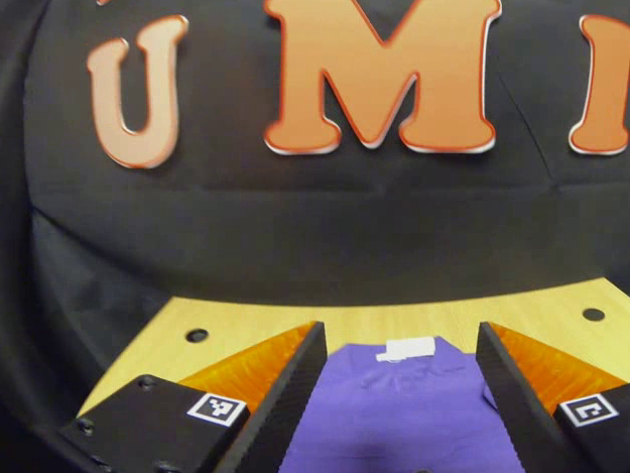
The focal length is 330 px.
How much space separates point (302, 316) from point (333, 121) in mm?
500

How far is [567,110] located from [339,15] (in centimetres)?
42.7

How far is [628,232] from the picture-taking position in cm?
47.4

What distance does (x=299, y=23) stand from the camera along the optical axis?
41.2 centimetres

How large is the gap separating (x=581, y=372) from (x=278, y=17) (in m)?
0.594

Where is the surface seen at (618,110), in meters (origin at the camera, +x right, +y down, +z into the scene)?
(0.537, -0.251, 0.345)

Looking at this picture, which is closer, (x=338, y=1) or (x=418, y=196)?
(x=338, y=1)

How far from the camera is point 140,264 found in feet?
2.532

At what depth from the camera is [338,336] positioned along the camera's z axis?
67.3 cm

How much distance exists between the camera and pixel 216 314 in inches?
30.74

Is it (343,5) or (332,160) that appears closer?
(343,5)

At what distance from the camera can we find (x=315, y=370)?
0.468 ft

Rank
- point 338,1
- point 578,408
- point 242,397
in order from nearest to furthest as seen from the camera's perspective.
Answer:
point 578,408, point 242,397, point 338,1

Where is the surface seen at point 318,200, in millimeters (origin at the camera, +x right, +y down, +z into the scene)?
(5, -74, 584)

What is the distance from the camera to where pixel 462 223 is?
1.812 feet

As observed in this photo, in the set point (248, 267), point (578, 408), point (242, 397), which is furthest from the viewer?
point (248, 267)

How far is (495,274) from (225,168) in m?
0.602

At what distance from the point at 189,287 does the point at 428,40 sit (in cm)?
79.1

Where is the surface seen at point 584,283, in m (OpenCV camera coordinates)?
(0.683, 0.173, 0.622)

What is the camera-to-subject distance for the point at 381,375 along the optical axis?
0.537 metres

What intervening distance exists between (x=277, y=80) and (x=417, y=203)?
349mm

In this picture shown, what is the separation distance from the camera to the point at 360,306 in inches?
29.18

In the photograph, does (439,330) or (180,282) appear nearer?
(439,330)
